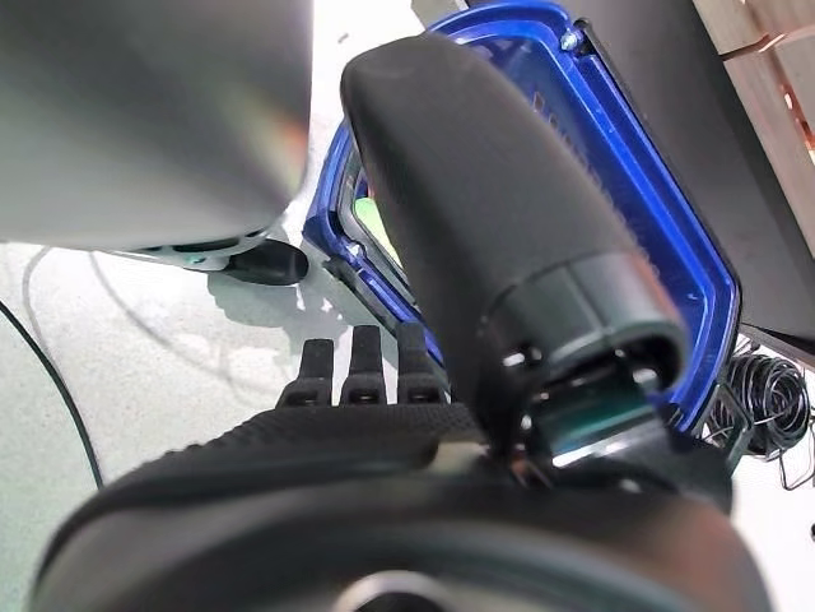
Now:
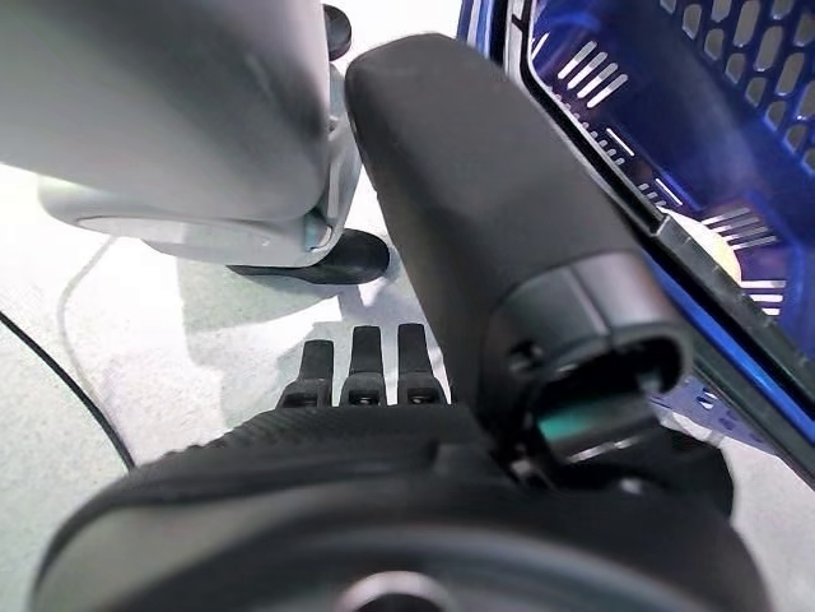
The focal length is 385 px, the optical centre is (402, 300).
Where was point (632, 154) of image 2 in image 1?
hidden
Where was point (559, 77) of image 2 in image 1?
hidden
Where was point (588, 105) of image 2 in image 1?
hidden
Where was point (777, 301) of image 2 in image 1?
hidden
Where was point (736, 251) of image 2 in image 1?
hidden
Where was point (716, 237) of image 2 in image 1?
hidden
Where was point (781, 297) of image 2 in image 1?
hidden
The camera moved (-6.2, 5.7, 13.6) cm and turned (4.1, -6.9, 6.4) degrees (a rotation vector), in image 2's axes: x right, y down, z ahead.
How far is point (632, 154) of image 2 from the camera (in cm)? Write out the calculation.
Same point in image 1: hidden, so can't triangulate
Estimated depth ≈ 43.4 cm
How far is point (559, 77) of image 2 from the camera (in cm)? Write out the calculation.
Same point in image 1: hidden, so can't triangulate
Estimated depth ≈ 41.2 cm
